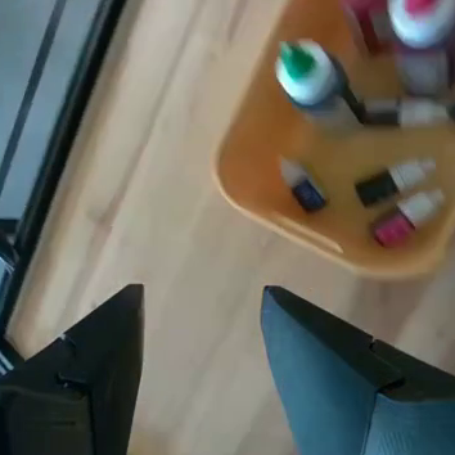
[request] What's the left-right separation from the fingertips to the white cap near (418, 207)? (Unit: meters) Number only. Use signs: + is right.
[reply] 0.148
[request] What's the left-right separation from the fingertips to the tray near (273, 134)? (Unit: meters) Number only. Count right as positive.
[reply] 0.062
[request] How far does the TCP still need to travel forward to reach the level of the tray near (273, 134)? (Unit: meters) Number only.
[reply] 0.209
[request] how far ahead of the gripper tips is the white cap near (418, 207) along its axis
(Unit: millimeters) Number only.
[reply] 159
